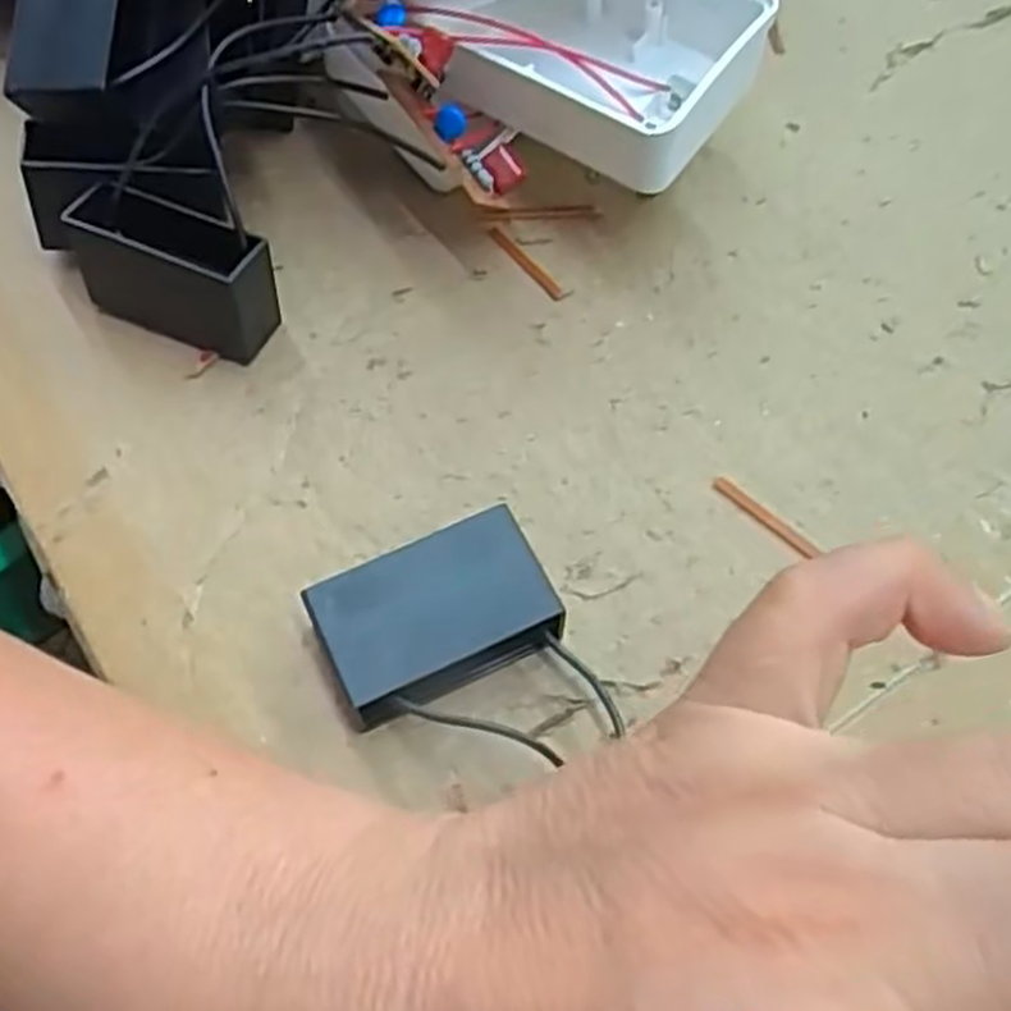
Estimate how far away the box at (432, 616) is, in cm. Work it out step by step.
Endpoints: (329, 662), (540, 564)
Actual size: about 4.9 cm
Apparent size = sqrt((540 - 329)^2 + (662 - 564)^2) = 233 px
Focal length: about 970 px
Distance = focal length * actual size / apparent size = 970 * 4.9 / 233 = 20.4 cm
